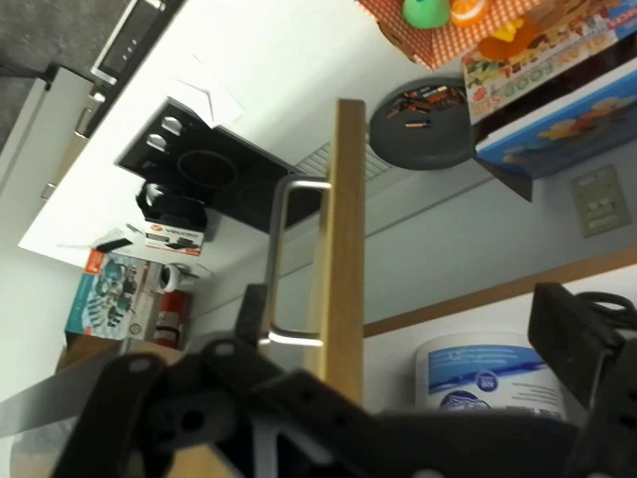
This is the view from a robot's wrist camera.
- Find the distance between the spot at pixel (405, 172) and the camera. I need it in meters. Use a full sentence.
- From where the picture was taken, the spot at pixel (405, 172) is about 1.179 m away.
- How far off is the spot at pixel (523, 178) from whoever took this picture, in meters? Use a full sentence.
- Along the camera's viewing axis, the spot at pixel (523, 178) is 0.868 m out.
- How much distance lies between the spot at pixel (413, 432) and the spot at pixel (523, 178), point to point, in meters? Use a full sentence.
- distance from the spot at pixel (413, 432) to the spot at pixel (523, 178) is roughly 0.860 m
